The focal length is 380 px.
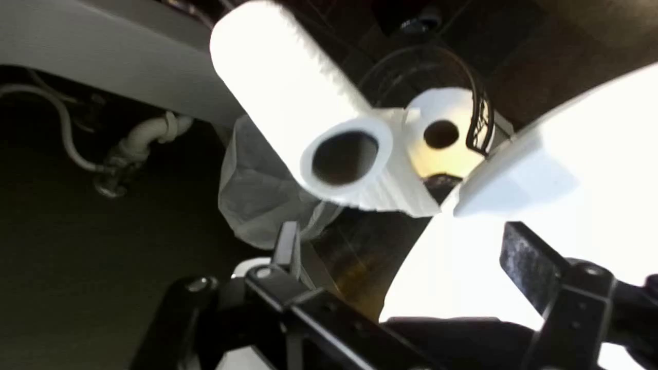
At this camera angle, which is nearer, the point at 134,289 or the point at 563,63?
the point at 134,289

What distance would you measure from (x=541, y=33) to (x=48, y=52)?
31.96 inches

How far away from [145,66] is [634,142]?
26.82 inches

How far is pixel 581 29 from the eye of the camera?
2.113 ft

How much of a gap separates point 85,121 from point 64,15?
253 mm

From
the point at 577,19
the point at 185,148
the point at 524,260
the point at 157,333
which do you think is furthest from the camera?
the point at 185,148

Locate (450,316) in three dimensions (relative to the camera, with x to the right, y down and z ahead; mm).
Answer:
(108, 117, 343)

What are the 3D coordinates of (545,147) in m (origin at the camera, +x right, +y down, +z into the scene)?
(0.175, -0.033, 0.309)

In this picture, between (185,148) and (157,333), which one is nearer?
(157,333)

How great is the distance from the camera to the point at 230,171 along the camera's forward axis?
75.9 cm

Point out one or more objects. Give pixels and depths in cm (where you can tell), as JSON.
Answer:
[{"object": "bin", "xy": [256, 200], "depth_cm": 77.6}, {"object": "roll", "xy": [287, 87]}, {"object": "white toilet", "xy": [607, 205], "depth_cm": 28.2}, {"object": "wire stand", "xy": [480, 123]}]

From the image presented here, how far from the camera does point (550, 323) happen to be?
0.280ft

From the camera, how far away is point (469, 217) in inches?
13.59

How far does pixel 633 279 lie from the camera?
27.9 centimetres

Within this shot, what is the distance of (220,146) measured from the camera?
3.427ft

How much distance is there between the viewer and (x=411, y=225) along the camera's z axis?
0.796m

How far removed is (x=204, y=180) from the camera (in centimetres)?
90.0

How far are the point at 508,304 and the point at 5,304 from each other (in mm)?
581
